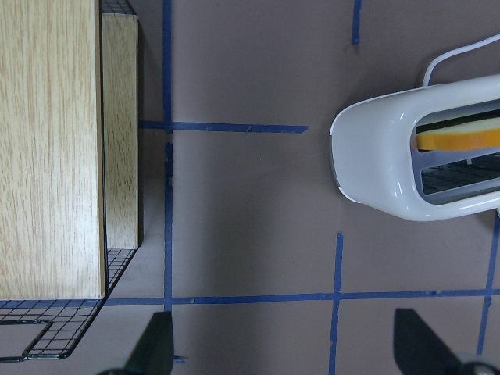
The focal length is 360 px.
Q1. gripper has to go right for the rounded white plastic two-slot toaster? (Y/N)
A1. Y.

Q2. How deep is the rounded white plastic two-slot toaster relative to the fingertips, in the gripper's pointing direction?
A2. 20.1 centimetres.

Q3. In this camera frame, is the rounded white plastic two-slot toaster above or below where the gripper is pointing, i.e. should it move up or down?
A3. Up.

